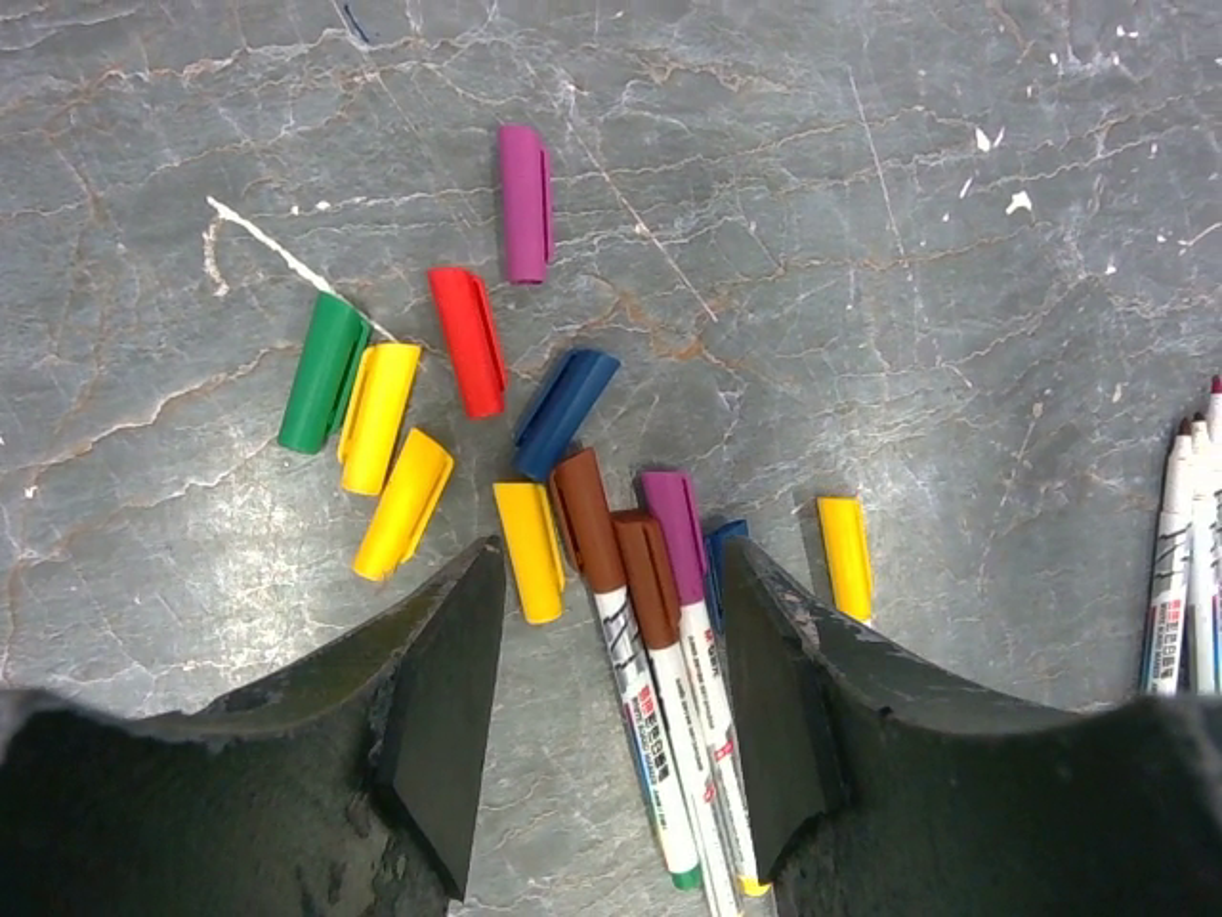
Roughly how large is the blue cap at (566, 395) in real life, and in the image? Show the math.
True size ≈ 4.1 cm
Edges: (519, 472), (596, 349)
Size in pixels = √((596 − 519)² + (472 − 349)²) = 145 px
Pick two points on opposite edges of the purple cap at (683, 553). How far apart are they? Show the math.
True size ≈ 4.0 cm
Edges: (663, 471), (696, 601)
Size in pixels = √((696 − 663)² + (601 − 471)²) = 134 px
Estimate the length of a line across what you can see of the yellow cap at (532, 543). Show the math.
True size ≈ 4.0 cm
Edges: (518, 484), (551, 620)
Size in pixels = √((551 − 518)² + (620 − 484)²) = 140 px
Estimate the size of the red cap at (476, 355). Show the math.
True size ≈ 4.0 cm
Edges: (453, 269), (492, 412)
Size in pixels = √((492 − 453)² + (412 − 269)²) = 148 px
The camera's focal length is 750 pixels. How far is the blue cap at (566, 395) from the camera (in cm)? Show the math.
Distance = focal length × true size / size in pixels = 750 × 4.1 / 145 = 21.2 cm
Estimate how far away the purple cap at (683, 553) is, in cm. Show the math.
Distance = focal length × true size / size in pixels = 750 × 4.0 / 134 = 22.4 cm
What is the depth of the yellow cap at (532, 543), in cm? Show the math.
Distance = focal length × true size / size in pixels = 750 × 4.0 / 140 = 21.4 cm
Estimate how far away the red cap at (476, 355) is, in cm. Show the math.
Distance = focal length × true size / size in pixels = 750 × 4.0 / 148 = 20.3 cm
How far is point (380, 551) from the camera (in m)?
0.200
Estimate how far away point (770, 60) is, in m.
0.230
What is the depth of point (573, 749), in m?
0.226
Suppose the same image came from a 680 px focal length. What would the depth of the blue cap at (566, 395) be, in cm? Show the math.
Distance = focal length × true size / size in pixels = 680 × 4.1 / 145 = 19.2 cm
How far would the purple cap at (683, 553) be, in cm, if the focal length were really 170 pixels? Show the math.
Distance = focal length × true size / size in pixels = 170 × 4.0 / 134 = 5.1 cm
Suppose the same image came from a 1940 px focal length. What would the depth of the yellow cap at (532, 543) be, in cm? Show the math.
Distance = focal length × true size / size in pixels = 1940 × 4.0 / 140 = 55.4 cm
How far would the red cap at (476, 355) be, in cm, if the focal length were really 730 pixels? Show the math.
Distance = focal length × true size / size in pixels = 730 × 4.0 / 148 = 19.7 cm
